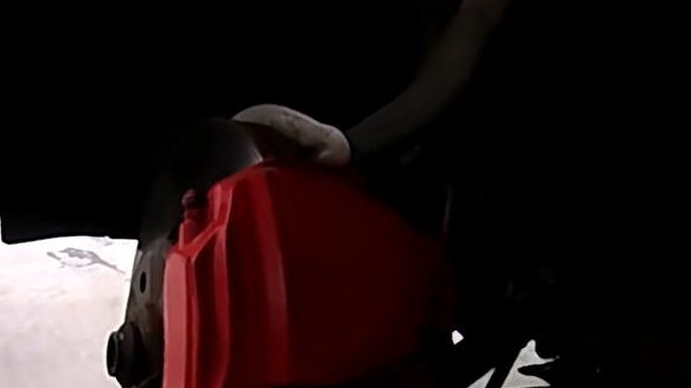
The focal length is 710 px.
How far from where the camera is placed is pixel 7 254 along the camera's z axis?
1640 mm

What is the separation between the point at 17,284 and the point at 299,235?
53.13 inches

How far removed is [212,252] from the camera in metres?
0.334

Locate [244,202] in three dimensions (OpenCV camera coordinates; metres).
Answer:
(-0.051, 0.004, 0.348)

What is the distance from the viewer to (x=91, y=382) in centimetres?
126.2

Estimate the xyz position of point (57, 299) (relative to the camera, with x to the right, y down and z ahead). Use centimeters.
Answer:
(-63.1, 23.2, 146.7)

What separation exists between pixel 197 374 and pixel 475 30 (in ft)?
1.006

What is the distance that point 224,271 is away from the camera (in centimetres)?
33.0

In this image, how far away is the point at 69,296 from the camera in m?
1.489

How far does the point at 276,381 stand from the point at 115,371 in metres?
0.186

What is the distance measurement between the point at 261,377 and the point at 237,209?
0.269ft

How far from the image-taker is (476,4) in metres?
0.499

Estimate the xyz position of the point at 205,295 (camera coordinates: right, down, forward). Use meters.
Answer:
(-0.067, 0.048, 0.325)

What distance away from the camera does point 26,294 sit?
146.3cm

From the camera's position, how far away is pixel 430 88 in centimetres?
52.0

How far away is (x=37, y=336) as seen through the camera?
1343 mm
